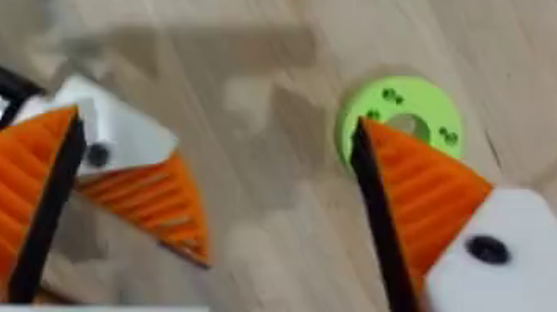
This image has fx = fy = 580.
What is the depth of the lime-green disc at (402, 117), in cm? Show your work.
True span ≈ 8.5 cm
Endpoints: (338, 121), (460, 115)
Span in the image = √((460 − 338)² + (121 − 115)²) = 122 px
Distance from the camera = focal length × true span ÷ span in the image = 580 × 8.5 ÷ 122 = 40.4 cm
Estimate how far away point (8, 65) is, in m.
0.404
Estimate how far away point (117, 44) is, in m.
0.408
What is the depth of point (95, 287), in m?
0.421
